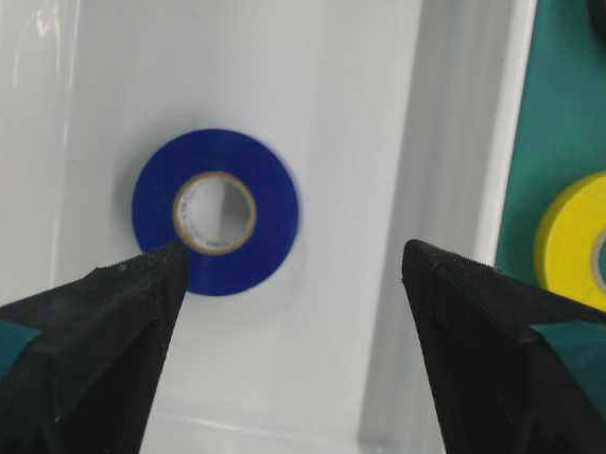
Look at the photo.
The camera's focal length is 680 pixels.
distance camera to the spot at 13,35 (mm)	279
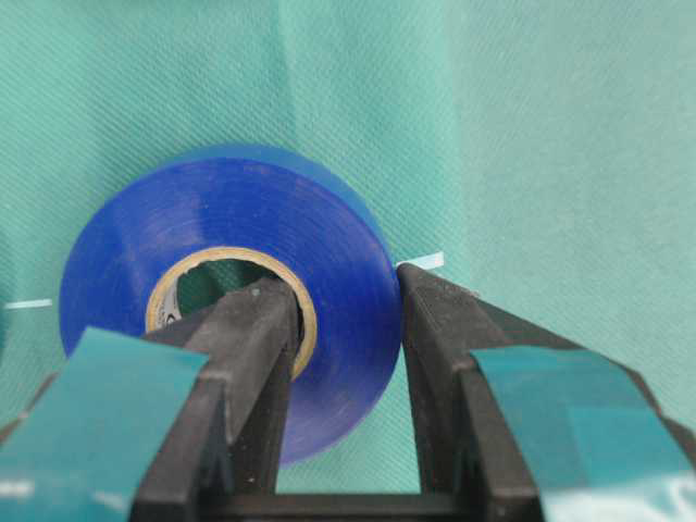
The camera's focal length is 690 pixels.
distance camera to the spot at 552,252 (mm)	184
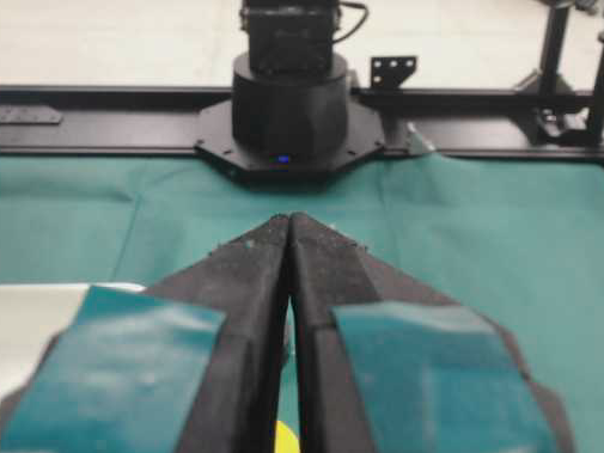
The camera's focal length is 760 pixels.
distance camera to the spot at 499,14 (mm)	3614
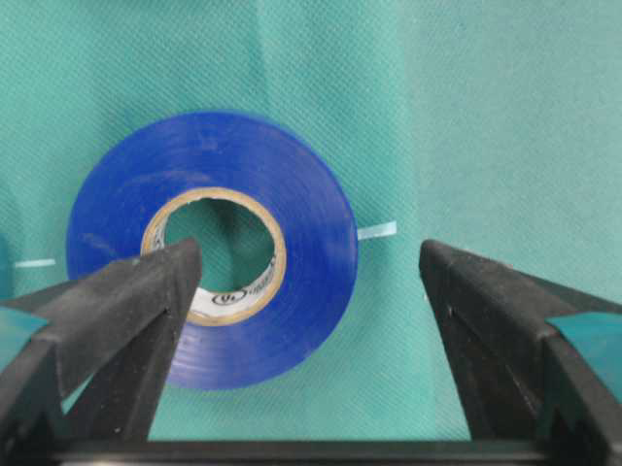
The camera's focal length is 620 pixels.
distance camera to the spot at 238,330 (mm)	166
